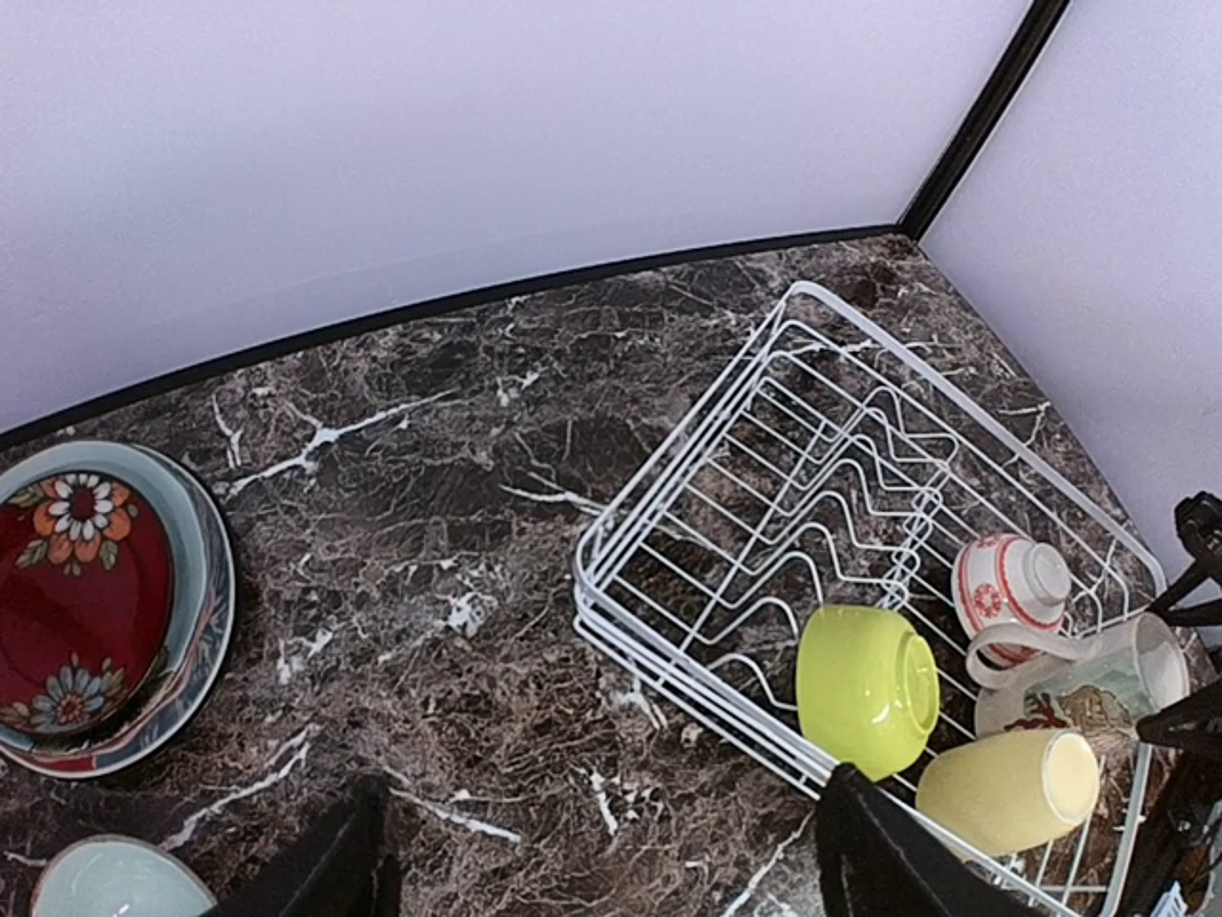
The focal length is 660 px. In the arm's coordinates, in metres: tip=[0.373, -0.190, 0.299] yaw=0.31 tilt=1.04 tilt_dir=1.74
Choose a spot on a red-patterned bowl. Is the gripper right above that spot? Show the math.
Red-patterned bowl: at (86, 564)
Going straight down, the gripper lands at: (490, 842)
Gap right in the picture ≈ -0.250 m
Gap up in the picture ≈ 0.112 m
Picture right, in the arm's axes = (cos(yaw), sin(yaw)) = (cos(0.31), sin(0.31)) = (0.952, 0.305)
Picture up, in the arm's axes = (-sin(yaw), cos(yaw)) = (-0.305, 0.952)
Move = gap right · picture right + gap up · picture up = -0.250 · (0.952, 0.305) + 0.112 · (-0.305, 0.952) = (-0.272, 0.030) m
New position = tip + move = (0.373, -0.190) + (-0.272, 0.030) = (0.101, -0.160) m
Length of the move = √((-0.272)² + 0.030²) = 0.274 m
Lined up (within 0.02 m)? 0.274 ≥ 0.02, so no
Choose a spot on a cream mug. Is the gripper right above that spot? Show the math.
Cream mug: at (1117, 677)
Going straight down, the gripper lands at: (490, 842)
Gap right in the picture ≈ 0.343 m
Gap up in the picture ≈ 0.049 m
Picture right, in the arm's axes = (cos(yaw), sin(yaw)) = (cos(0.31), sin(0.31)) = (0.952, 0.305)
Picture up, in the arm's axes = (-sin(yaw), cos(yaw)) = (-0.305, 0.952)
Move = gap right · picture right + gap up · picture up = 0.343 · (0.952, 0.305) + 0.049 · (-0.305, 0.952) = (0.312, 0.151) m
New position = tip + move = (0.373, -0.190) + (0.312, 0.151) = (0.685, -0.039) m
Length of the move = √(0.312² + 0.151²) = 0.347 m
Lined up (within 0.02 m)? 0.347 ≥ 0.02, so no
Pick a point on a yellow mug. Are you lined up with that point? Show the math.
Yellow mug: at (867, 673)
Going straight down, the gripper lands at: (490, 842)
Gap right in the picture ≈ 0.180 m
Gap up in the picture ≈ 0.076 m
Picture right, in the arm's axes = (cos(yaw), sin(yaw)) = (cos(0.31), sin(0.31)) = (0.952, 0.305)
Picture up, in the arm's axes = (-sin(yaw), cos(yaw)) = (-0.305, 0.952)
Move = gap right · picture right + gap up · picture up = 0.180 · (0.952, 0.305) + 0.076 · (-0.305, 0.952) = (0.148, 0.127) m
New position = tip + move = (0.373, -0.190) + (0.148, 0.127) = (0.521, -0.063) m
Length of the move = √(0.148² + 0.127²) = 0.195 m
Lined up (within 0.02 m)? 0.195 ≥ 0.02, so no
